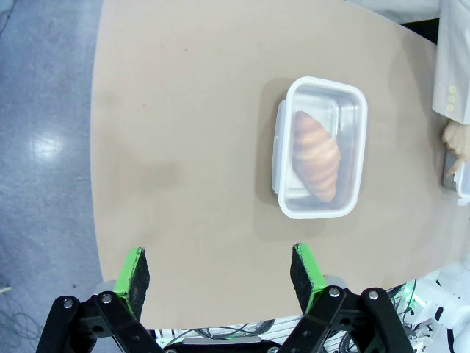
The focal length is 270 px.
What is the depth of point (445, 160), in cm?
49.7
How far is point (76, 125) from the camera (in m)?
1.127
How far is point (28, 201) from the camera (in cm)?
112.6
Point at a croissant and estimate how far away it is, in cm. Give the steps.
Location: (317, 154)
Endpoints: (316, 120), (316, 197)
Size in the image = 197 - 120 = 77 px
Real size ≈ 12.7 cm
Depth = focal length * real size / size in the image = 270 * 12.7 / 77 = 44.5 cm
